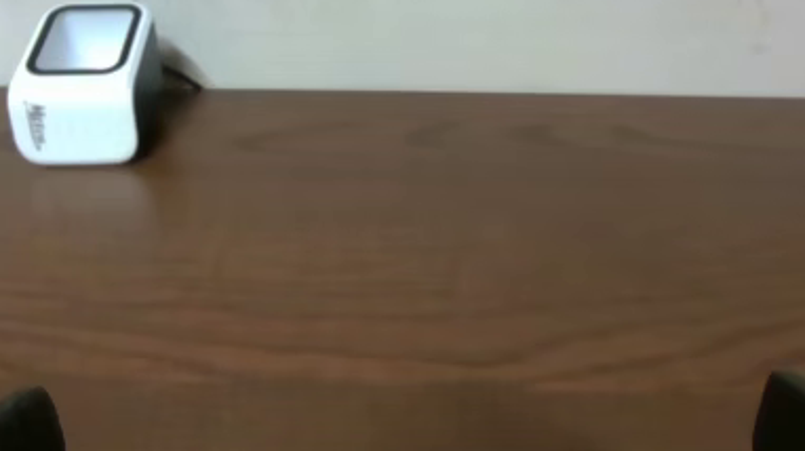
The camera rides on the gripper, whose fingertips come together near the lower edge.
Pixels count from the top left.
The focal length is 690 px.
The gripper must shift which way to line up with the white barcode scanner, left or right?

left

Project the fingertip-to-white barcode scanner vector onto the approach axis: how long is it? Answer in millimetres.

384 mm

